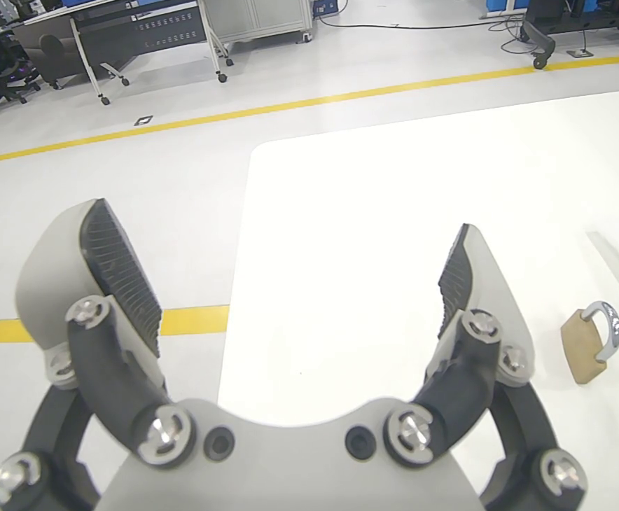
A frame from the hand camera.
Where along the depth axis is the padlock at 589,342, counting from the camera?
approx. 240 mm
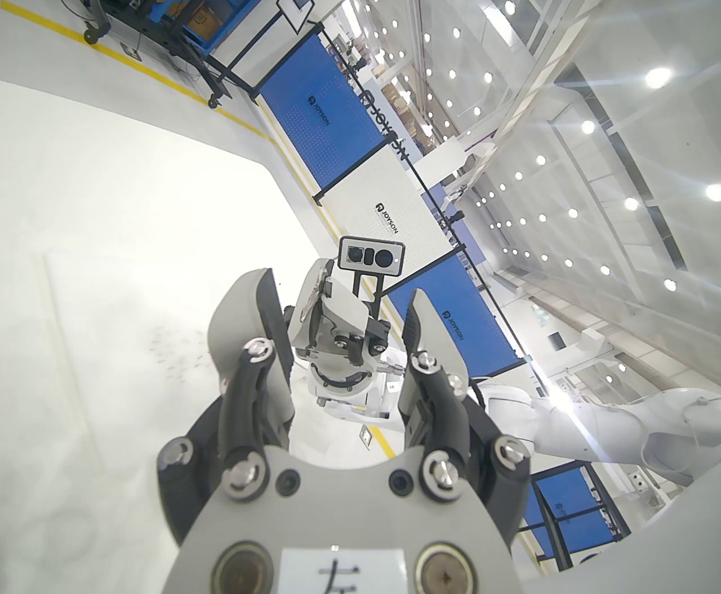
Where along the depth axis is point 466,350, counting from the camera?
approx. 3302 mm
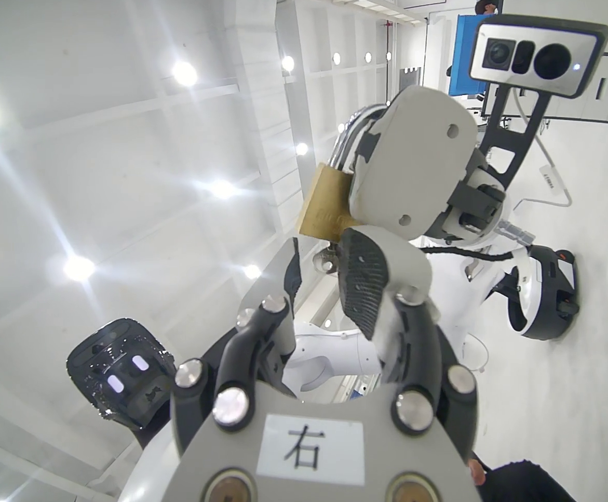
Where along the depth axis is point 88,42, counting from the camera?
approx. 1952 mm
